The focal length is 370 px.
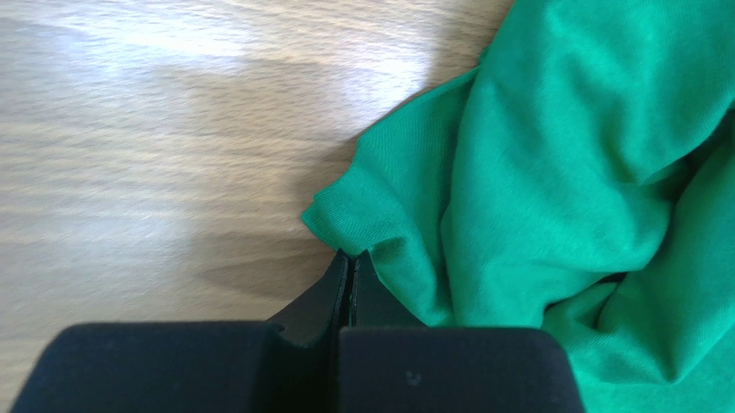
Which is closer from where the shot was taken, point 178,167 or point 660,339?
point 178,167

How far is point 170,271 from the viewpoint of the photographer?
13.7cm

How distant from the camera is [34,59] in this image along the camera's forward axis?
0.11m

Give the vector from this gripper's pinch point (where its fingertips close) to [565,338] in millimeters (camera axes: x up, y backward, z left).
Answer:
(-37, -15, -92)

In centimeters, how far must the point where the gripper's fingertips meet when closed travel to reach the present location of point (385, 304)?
6.1

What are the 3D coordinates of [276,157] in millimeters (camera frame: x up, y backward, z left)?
(20, -136, 34)

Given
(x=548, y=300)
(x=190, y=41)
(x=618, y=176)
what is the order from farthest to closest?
(x=548, y=300), (x=618, y=176), (x=190, y=41)

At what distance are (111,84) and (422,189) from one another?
11.2 cm

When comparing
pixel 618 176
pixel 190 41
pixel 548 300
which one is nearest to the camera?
pixel 190 41

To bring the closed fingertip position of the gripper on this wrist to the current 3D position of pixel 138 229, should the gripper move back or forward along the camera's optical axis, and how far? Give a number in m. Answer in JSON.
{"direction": "back", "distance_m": 0.019}

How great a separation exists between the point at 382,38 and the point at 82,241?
0.414 ft

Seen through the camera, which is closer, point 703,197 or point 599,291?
point 703,197

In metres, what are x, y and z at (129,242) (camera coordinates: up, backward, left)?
(-0.011, -0.130, 0.085)

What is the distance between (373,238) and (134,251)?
0.09 meters

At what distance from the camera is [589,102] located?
130 mm

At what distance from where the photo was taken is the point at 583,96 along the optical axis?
0.13m

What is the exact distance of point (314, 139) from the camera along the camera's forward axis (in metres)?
0.14

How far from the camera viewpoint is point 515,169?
0.441 ft

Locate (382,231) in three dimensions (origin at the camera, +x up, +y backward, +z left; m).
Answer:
(-0.007, -0.139, -0.005)

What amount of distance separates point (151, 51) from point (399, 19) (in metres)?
0.08

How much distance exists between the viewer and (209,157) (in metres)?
0.13

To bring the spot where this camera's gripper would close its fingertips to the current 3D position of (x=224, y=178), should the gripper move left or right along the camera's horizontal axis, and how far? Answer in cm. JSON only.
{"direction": "left", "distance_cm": 4.6}

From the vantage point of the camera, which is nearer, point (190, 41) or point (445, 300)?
point (190, 41)

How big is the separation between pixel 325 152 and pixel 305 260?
4.4cm

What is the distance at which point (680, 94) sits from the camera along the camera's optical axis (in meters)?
0.13

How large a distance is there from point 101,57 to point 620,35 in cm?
16.5

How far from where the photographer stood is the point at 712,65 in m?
0.12
